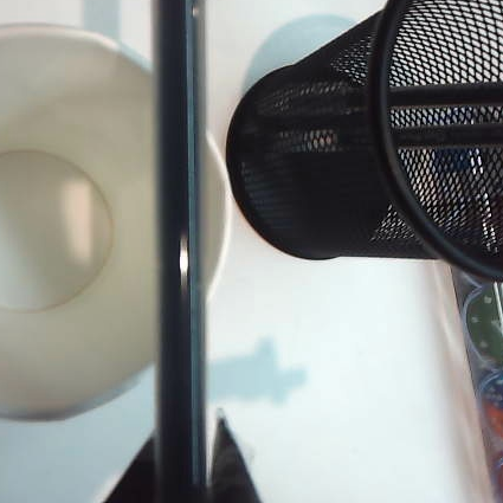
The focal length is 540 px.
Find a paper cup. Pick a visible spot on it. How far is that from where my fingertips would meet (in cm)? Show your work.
Where the fingertips would meet: pixel (192, 426), depth ≈ 9.6 cm
Paper cup: pixel (23, 219), depth ≈ 17.6 cm
Ahead = object depth - fingertip depth = 17.6 - 9.6 = 8.0 cm
Right of the fingertips ≈ -6.3 cm
Down from the fingertips ≈ -3.6 cm
Distance = sqrt(ahead^2 + right^2 + down^2) = sqrt(8.0^2 + (-6.3)^2 + (-3.6)^2) = 10.8 cm
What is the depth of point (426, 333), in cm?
25.2
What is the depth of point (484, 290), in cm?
24.6
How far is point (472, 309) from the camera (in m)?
0.253
